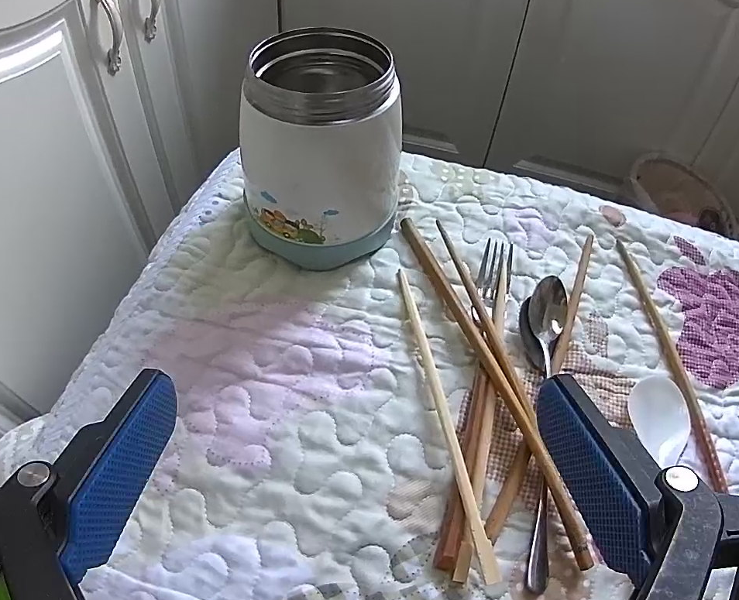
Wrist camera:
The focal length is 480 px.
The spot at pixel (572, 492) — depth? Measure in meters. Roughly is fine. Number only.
0.10

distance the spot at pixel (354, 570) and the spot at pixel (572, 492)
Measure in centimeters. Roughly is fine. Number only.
16

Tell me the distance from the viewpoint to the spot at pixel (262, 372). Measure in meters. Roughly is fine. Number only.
0.27

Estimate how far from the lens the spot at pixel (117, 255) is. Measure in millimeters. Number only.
512

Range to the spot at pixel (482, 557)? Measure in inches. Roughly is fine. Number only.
8

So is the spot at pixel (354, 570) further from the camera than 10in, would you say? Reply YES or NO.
NO

